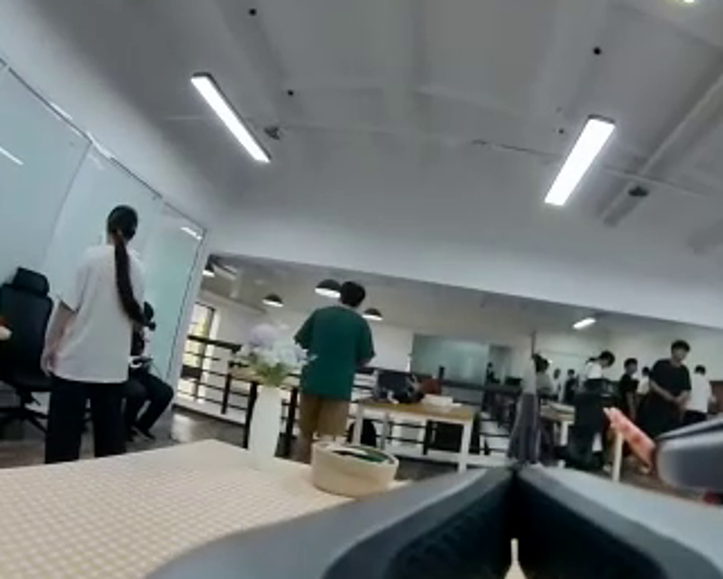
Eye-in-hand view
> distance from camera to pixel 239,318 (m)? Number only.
6.621
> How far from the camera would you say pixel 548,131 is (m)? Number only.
3.006
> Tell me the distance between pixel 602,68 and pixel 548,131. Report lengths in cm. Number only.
97.8
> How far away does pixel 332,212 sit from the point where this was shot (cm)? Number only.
461.2
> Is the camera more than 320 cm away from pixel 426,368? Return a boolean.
true
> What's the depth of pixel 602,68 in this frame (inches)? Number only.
80.8
